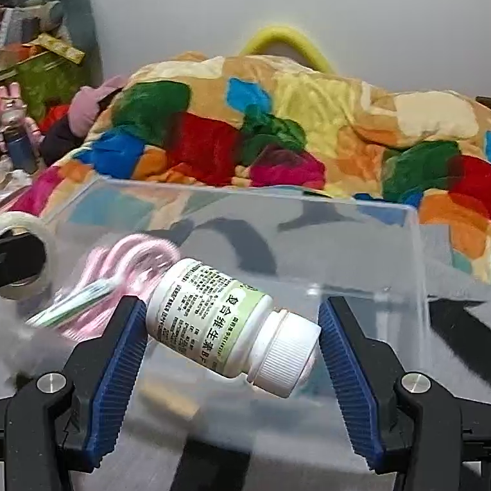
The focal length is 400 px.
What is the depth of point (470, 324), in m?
0.24
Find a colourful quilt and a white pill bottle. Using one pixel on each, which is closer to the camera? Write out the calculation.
Colourful quilt: pixel (246, 120), depth ≈ 74.4 cm
White pill bottle: pixel (203, 314), depth ≈ 10.8 cm
Comparison: 10.8 < 74.4
Closer: white pill bottle
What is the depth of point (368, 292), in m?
0.28
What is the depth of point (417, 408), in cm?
6.6
